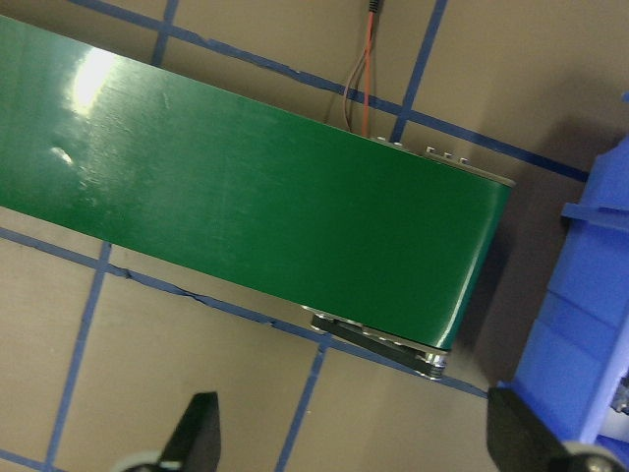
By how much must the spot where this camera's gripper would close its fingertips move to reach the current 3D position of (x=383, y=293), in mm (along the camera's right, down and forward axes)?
(42, -10, 219)

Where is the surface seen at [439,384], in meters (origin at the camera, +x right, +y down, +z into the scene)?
(0.122, 0.156, 0.465)

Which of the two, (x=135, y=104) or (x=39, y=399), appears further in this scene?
(x=39, y=399)

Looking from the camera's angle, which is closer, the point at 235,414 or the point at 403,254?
the point at 403,254

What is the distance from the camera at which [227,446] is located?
0.481 m

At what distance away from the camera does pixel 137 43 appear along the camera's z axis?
0.424m

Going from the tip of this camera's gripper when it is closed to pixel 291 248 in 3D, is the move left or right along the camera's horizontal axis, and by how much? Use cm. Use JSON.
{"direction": "left", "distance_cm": 3.5}

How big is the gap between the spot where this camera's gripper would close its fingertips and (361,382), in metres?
0.322

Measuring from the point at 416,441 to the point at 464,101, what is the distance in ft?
1.133

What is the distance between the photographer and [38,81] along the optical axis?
364 millimetres

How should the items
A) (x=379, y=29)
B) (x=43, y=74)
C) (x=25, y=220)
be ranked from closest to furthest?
(x=43, y=74) → (x=379, y=29) → (x=25, y=220)

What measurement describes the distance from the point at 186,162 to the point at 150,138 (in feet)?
0.113

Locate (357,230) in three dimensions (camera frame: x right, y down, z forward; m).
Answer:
(0.030, -0.002, 0.373)

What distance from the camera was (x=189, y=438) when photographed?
4.62 inches

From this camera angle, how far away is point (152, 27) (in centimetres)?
42.1

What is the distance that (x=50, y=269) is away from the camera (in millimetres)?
458

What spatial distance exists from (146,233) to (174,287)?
9.7 cm

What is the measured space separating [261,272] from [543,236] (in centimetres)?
27.3

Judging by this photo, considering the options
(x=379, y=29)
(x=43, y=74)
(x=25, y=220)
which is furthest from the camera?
(x=25, y=220)

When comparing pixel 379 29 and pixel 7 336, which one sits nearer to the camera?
pixel 379 29

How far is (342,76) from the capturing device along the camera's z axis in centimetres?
42.3

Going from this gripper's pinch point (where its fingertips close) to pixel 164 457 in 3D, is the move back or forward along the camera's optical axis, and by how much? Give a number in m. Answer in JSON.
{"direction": "back", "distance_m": 0.050}

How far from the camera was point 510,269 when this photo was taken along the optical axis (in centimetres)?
44.6

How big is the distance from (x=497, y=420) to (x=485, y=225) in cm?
25.6

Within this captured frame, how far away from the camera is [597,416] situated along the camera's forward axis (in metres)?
0.330

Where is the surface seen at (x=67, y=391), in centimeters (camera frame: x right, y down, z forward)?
(-26.7, 16.7, 47.7)

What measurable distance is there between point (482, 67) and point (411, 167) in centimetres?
13.7
